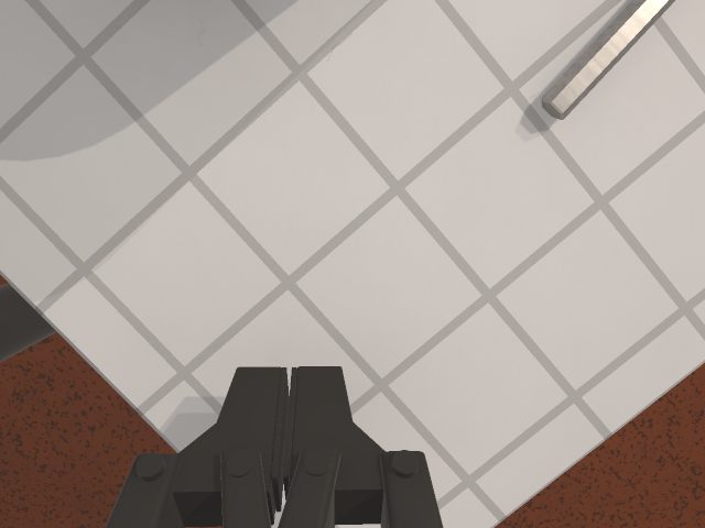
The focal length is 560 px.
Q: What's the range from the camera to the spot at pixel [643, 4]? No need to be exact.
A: Approx. 12 cm
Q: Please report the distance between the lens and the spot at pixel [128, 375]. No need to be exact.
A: Approx. 13 cm
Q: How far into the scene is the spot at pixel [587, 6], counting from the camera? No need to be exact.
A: Approx. 12 cm
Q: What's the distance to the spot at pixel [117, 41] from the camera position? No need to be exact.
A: Approx. 12 cm
